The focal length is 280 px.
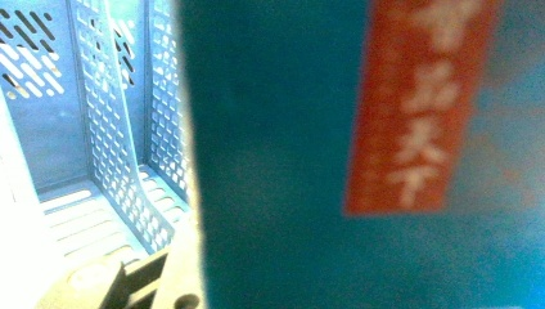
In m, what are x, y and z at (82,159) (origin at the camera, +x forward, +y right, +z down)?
(0.381, -0.260, 0.007)

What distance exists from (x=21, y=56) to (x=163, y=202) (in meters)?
0.230

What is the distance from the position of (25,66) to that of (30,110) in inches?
1.99

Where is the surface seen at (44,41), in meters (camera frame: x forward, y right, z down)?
(0.293, -0.242, -0.119)

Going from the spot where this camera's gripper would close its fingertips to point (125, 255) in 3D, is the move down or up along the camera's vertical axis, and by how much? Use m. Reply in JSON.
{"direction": "down", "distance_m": 0.110}

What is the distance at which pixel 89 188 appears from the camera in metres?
0.383

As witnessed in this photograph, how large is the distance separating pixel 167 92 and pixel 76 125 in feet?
0.403

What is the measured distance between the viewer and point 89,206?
360 millimetres

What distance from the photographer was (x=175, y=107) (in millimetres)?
362

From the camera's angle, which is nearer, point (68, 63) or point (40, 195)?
point (68, 63)

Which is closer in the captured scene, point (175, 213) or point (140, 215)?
point (140, 215)

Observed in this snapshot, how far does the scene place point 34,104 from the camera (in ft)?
1.037

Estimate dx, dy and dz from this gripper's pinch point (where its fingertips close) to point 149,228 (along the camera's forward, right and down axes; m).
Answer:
(0.191, -0.144, 0.075)

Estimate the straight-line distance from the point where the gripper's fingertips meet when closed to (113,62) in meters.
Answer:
0.232

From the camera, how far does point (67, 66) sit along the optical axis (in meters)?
0.317

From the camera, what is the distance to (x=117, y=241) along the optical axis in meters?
0.329

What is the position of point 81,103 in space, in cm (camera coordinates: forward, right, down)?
(34.3, -23.6, -6.2)

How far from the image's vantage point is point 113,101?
28.1cm

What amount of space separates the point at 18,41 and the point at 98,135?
117mm

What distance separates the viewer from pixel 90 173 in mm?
391

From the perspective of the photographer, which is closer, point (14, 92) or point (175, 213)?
point (14, 92)

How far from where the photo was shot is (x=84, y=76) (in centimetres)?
31.9

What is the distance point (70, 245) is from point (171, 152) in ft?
0.524

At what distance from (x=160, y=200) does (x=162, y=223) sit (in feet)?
0.422
